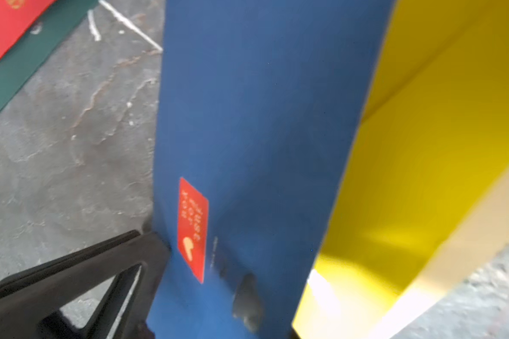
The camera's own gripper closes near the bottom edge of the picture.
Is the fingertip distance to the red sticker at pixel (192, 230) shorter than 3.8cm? Nope
